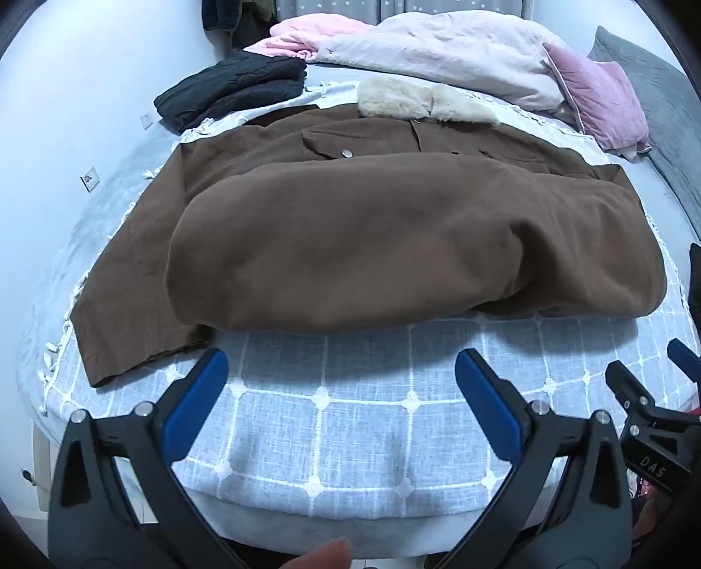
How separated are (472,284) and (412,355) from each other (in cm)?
7.2

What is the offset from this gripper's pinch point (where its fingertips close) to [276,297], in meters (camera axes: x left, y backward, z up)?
(0.036, -0.022, 0.024)

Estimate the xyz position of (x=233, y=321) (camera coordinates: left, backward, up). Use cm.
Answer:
(6.6, -15.5, -2.6)

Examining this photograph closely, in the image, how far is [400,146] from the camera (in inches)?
13.33

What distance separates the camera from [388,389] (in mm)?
183

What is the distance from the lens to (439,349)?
19.7 cm

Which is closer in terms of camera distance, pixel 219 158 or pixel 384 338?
pixel 384 338

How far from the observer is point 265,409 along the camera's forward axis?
17.5 centimetres

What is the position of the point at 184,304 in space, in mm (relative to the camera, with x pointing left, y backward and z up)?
(97, -148, -16)

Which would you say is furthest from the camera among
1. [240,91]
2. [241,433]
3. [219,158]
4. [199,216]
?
[240,91]

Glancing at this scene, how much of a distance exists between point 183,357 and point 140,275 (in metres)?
0.099

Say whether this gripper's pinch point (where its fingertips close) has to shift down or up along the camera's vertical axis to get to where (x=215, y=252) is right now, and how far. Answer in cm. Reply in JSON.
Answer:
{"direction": "up", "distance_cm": 4.9}

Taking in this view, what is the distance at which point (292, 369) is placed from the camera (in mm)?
193

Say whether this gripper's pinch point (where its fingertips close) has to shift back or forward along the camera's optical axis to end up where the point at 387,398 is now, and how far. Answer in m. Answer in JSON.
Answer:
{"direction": "forward", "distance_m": 0.048}

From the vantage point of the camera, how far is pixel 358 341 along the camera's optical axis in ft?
0.666

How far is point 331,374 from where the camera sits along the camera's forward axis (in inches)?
7.48

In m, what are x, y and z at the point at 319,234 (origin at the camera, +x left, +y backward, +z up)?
(0.012, -0.150, 0.025)

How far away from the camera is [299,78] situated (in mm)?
503

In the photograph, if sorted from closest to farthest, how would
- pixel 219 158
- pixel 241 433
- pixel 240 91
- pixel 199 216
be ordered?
pixel 199 216 → pixel 241 433 → pixel 219 158 → pixel 240 91

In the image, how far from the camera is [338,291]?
157 millimetres

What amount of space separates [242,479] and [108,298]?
0.216 metres

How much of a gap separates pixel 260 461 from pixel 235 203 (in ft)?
0.565

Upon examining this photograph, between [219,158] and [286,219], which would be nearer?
[286,219]

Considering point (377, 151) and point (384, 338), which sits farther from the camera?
point (377, 151)

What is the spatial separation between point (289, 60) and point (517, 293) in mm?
619

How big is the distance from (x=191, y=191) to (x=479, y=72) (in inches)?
31.06

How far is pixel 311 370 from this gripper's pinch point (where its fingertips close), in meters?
0.073
